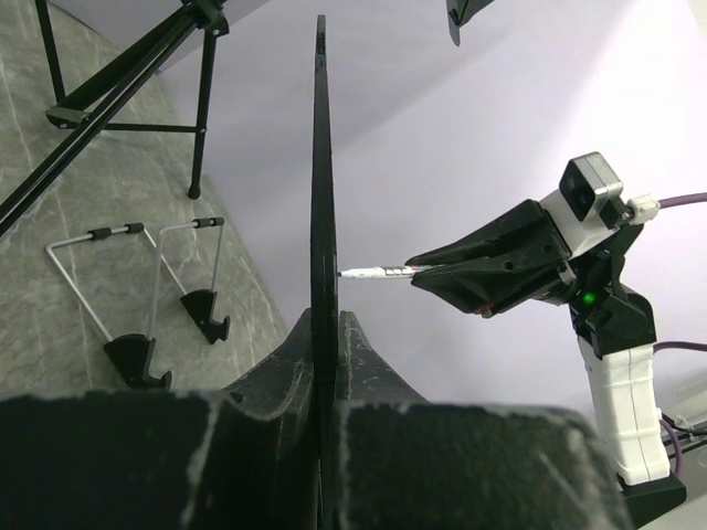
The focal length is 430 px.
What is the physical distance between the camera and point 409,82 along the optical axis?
0.778m

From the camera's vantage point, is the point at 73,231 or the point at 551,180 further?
the point at 551,180

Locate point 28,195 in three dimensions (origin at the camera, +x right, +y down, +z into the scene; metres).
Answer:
(-0.232, -0.051, 0.306)

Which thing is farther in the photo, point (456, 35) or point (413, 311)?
point (413, 311)

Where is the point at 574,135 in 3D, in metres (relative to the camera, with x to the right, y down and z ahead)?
(0.392, -0.233, 0.753)

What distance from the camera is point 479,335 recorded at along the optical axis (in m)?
0.805

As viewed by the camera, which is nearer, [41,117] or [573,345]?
[41,117]

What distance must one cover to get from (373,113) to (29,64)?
0.511m

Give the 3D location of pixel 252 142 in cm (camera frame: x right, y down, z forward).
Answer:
(-19.0, -23.8, 82.3)

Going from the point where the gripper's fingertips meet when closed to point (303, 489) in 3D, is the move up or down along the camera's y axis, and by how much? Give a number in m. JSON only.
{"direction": "down", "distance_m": 0.019}

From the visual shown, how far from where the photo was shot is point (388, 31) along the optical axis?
0.774m

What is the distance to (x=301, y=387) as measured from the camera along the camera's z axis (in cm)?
8.2

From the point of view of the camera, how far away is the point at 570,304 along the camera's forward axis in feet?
1.494

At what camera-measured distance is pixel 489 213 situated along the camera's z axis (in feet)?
2.568

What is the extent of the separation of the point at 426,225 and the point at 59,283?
1.920ft

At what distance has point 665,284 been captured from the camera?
2.485 feet

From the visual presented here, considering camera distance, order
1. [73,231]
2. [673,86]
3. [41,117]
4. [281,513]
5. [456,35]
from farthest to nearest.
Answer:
[673,86]
[456,35]
[41,117]
[73,231]
[281,513]

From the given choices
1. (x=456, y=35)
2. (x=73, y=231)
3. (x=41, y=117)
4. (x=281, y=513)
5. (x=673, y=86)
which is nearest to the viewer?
(x=281, y=513)

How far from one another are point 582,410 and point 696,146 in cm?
50.3

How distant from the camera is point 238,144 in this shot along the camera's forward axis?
0.826m

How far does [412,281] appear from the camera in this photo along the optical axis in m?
0.357

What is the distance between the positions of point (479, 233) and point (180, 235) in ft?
1.376

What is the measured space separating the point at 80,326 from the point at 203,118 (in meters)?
0.294

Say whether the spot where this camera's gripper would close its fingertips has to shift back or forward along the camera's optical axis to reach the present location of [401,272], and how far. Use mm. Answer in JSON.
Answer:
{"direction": "forward", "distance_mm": 200}

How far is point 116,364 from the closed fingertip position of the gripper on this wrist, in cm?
32.3

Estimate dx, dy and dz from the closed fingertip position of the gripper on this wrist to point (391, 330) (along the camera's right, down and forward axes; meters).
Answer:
(0.081, 0.102, 0.674)

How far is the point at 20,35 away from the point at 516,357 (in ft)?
2.845
